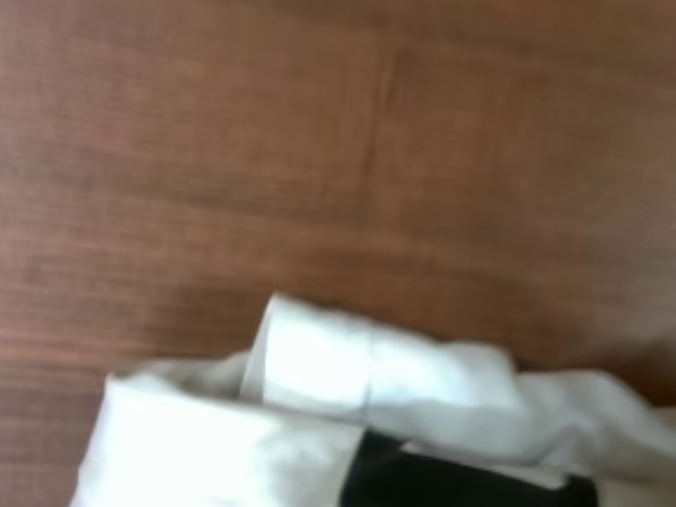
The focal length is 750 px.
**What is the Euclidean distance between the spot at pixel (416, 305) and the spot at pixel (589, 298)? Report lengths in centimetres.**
Roughly 5.4 cm in a straight line.

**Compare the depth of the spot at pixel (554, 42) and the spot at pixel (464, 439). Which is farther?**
The spot at pixel (554, 42) is the farther one.

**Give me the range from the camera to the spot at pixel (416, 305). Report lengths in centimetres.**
Maybe 21.0 cm.

